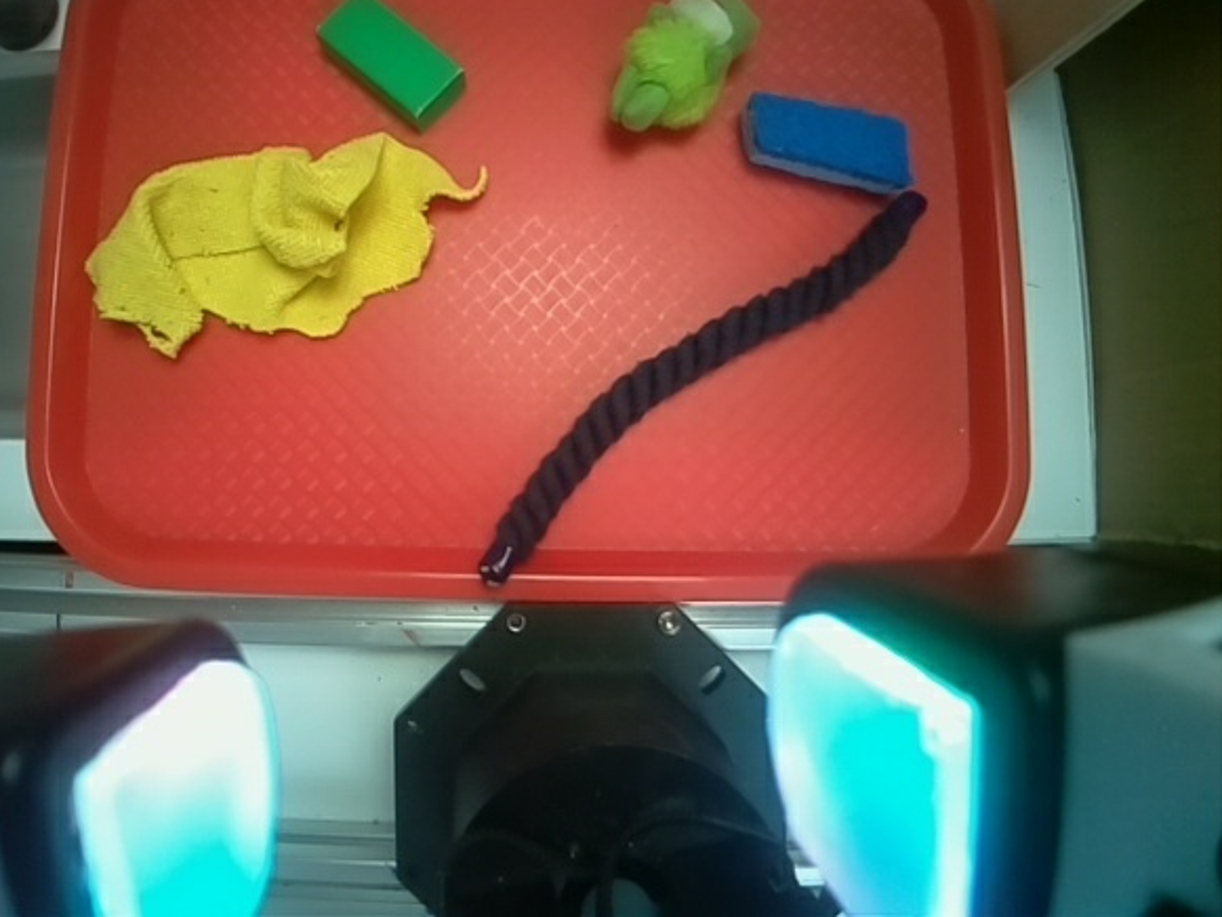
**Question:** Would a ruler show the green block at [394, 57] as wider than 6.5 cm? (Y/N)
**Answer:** N.

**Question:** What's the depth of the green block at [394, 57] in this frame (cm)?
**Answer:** 27.5 cm.

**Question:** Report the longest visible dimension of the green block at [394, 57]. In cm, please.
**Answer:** 6.3 cm.

